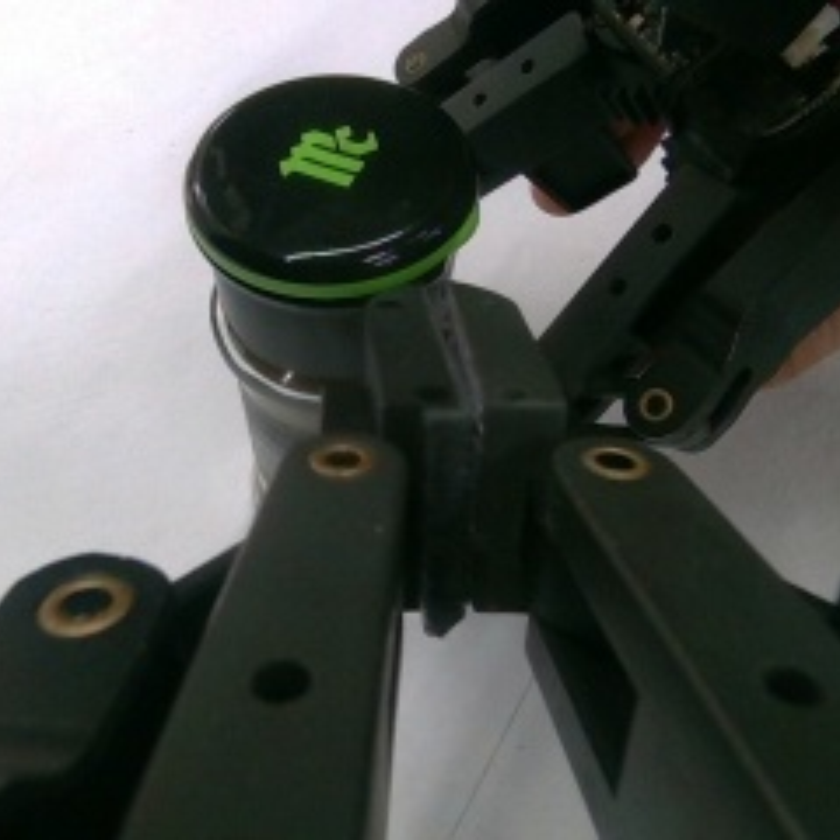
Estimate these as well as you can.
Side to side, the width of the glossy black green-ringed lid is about 0.04 m.
